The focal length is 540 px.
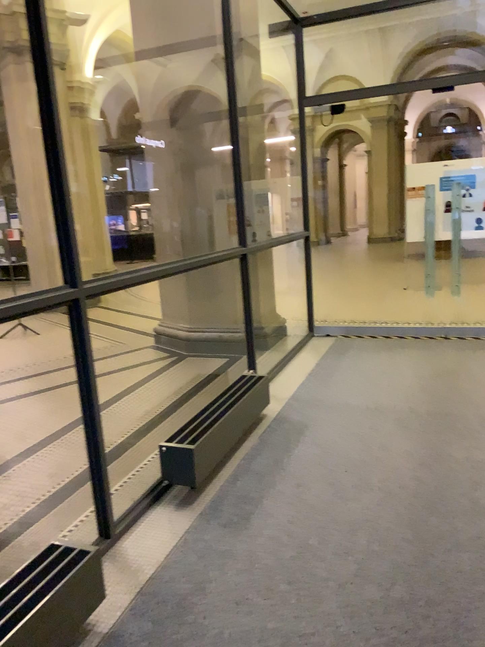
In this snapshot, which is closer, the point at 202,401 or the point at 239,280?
the point at 202,401

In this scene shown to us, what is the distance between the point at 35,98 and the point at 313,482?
2142 mm

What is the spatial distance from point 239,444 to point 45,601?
1.69 m

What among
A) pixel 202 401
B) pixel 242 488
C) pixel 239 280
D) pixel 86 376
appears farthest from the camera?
pixel 239 280

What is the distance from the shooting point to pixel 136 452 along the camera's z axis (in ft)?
10.7

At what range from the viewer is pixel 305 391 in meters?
4.04

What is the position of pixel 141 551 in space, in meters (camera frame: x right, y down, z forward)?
(-0.42, 1.00, 2.28)

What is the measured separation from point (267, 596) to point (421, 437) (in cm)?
158

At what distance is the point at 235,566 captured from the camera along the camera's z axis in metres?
2.13

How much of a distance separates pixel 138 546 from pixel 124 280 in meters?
1.16

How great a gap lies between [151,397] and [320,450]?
1.63 meters

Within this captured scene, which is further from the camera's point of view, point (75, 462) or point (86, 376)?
point (75, 462)

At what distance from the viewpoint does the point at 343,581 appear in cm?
201

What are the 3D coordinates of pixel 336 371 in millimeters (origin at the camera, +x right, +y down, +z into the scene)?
(785, 458, 4449)

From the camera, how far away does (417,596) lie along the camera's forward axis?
190 cm

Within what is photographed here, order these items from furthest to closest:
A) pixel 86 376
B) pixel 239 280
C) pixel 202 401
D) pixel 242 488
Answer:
pixel 239 280 → pixel 202 401 → pixel 242 488 → pixel 86 376

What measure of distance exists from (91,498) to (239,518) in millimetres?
699

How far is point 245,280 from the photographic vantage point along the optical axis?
4000 millimetres

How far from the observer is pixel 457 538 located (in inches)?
86.5

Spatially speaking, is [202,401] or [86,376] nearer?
[86,376]

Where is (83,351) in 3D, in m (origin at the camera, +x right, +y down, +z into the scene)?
(-0.65, 0.14, 2.19)

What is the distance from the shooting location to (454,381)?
405 centimetres

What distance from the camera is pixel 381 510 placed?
96.3 inches
